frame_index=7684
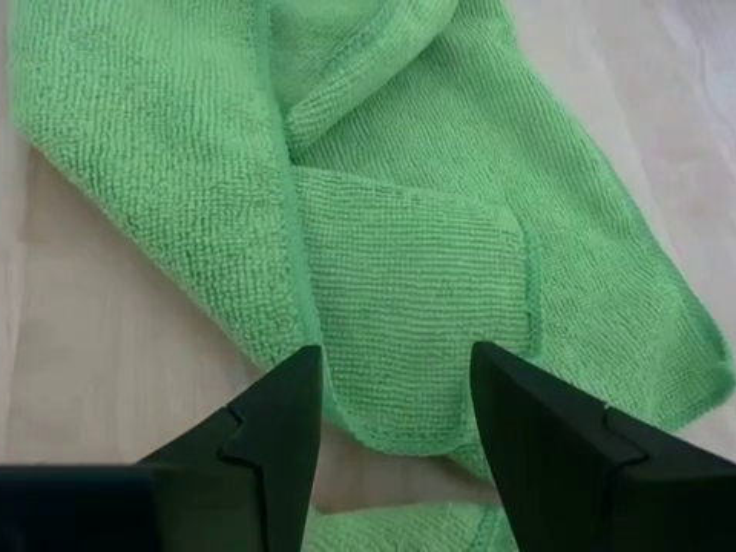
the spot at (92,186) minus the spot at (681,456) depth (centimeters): 6.7
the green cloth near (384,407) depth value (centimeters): 13.6
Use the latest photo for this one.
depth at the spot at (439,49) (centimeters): 20.1
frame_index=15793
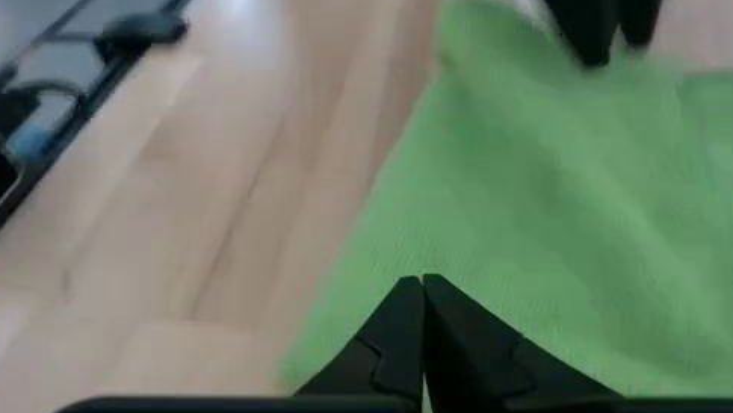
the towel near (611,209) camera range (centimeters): 18.4
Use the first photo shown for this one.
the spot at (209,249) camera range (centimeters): 12.7
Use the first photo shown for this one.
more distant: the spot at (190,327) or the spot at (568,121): spot at (568,121)
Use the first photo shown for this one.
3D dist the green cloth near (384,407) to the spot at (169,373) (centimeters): 6.1
